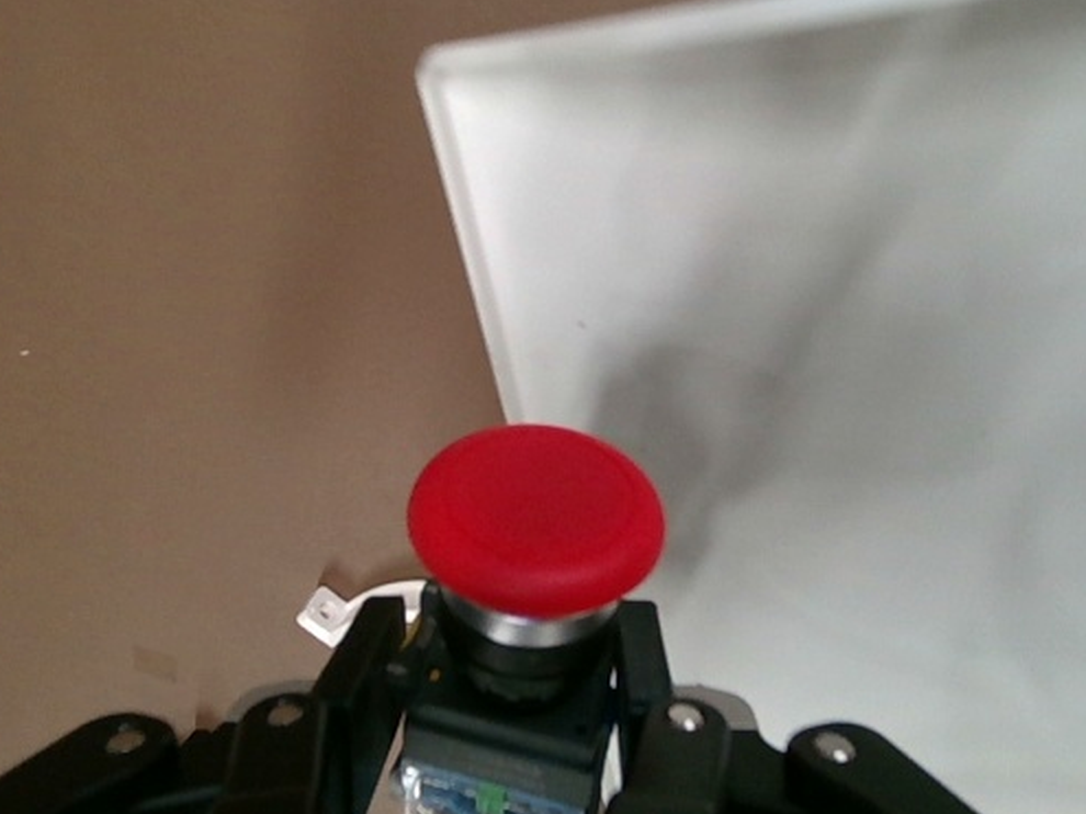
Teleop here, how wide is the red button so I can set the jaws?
38 mm.
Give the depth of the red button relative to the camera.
126 mm.
